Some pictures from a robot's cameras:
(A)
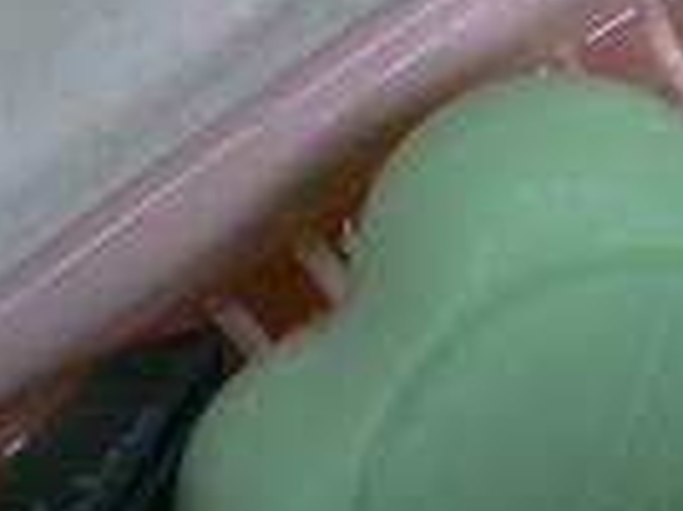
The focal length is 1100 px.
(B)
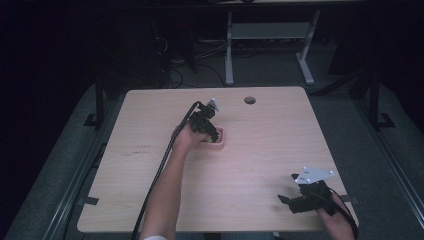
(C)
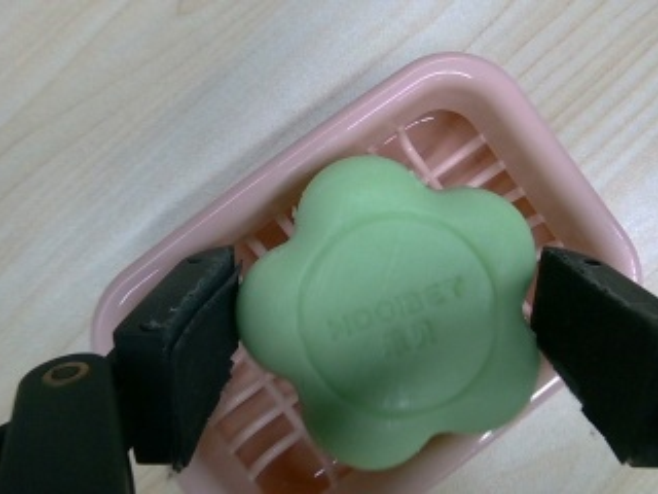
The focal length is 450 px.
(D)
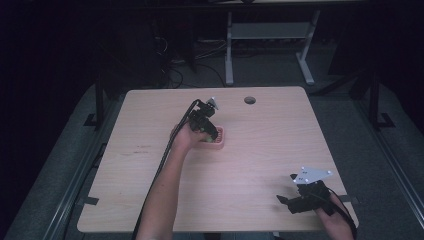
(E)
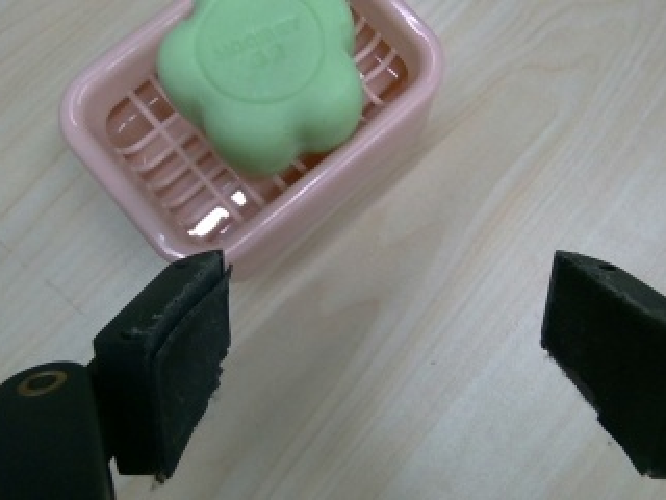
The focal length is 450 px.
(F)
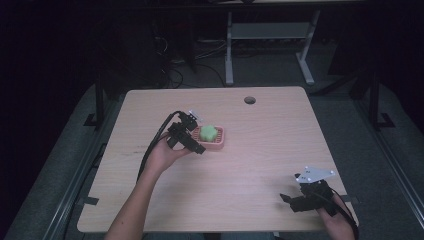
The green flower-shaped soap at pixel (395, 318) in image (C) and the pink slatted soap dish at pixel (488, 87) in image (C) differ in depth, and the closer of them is the green flower-shaped soap.
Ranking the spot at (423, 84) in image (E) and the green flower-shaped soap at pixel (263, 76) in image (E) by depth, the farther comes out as the spot at (423, 84) in image (E).
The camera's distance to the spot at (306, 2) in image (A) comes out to 0.124 m.
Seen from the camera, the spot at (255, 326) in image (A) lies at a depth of 0.098 m.
